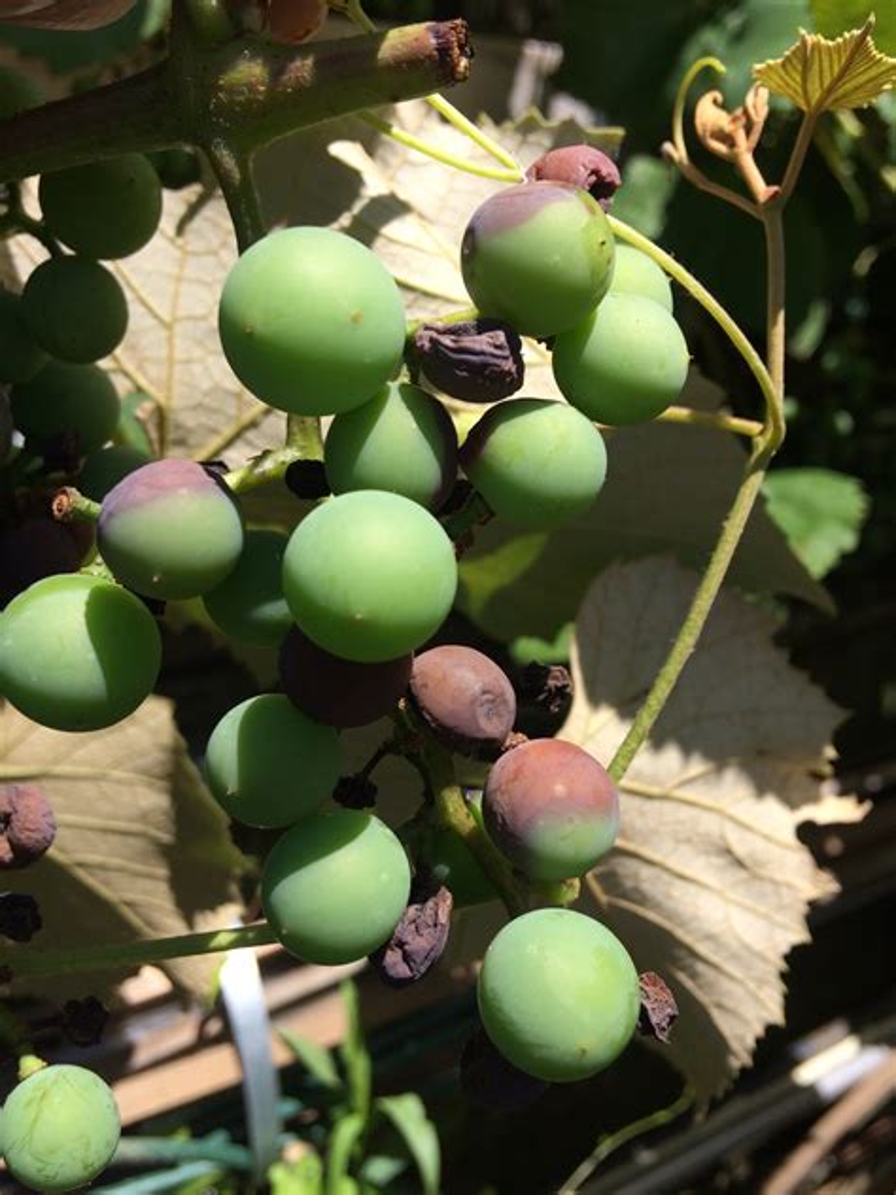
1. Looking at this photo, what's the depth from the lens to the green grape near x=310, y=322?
6 inches
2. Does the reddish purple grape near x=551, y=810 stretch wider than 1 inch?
Nope
